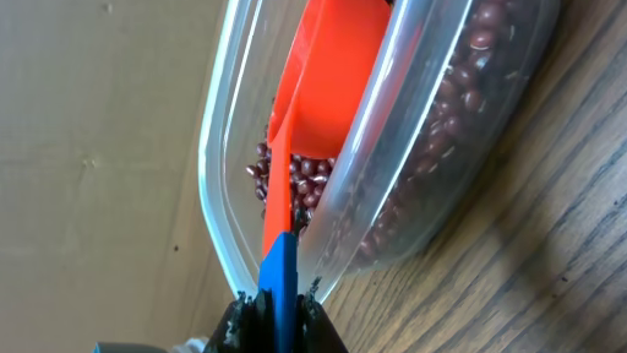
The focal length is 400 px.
estimated depth of the orange-red scoop at (321, 68) ... 13cm
deeper object, the spot at pixel (288, 41) vs the spot at pixel (218, 27) ... The spot at pixel (218, 27)
the spot at pixel (581, 110) z distance from camera ... 12cm
